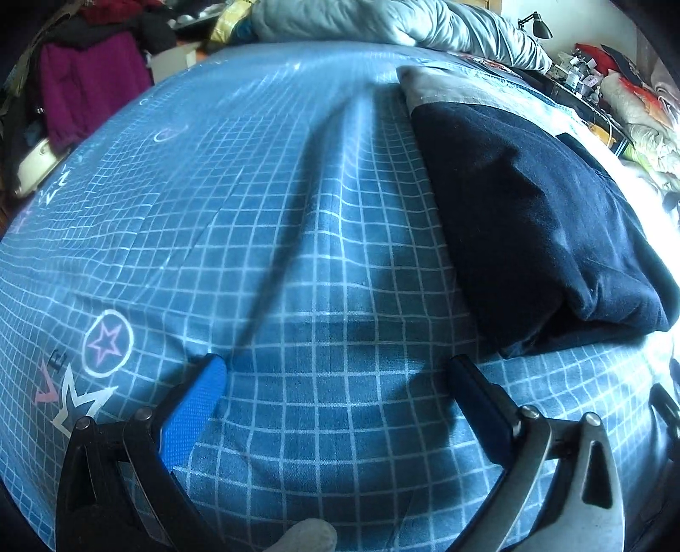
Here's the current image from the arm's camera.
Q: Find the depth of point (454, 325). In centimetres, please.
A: 11.7 centimetres
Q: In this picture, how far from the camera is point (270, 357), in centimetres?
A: 11.1 centimetres
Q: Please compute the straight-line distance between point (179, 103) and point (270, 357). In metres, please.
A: 0.401 metres
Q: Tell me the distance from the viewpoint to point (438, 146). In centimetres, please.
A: 15.4 centimetres
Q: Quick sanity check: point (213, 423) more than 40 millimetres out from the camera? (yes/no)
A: yes
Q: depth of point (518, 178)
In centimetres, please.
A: 10.6 centimetres
